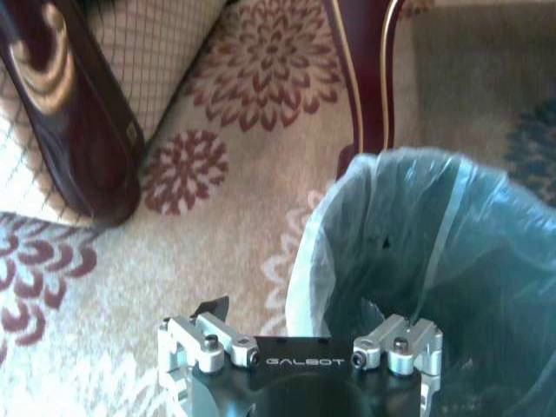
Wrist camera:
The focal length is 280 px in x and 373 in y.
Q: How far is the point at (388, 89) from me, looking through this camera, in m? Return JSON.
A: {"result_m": 0.430}
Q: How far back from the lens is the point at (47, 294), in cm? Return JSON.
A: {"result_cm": 55.1}
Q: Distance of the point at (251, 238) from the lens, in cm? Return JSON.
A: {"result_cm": 54.7}
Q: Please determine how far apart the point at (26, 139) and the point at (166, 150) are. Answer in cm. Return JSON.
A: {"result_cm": 32.8}
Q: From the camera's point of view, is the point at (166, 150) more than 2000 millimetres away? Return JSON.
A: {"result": false}
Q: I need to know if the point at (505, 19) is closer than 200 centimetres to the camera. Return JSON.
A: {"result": true}
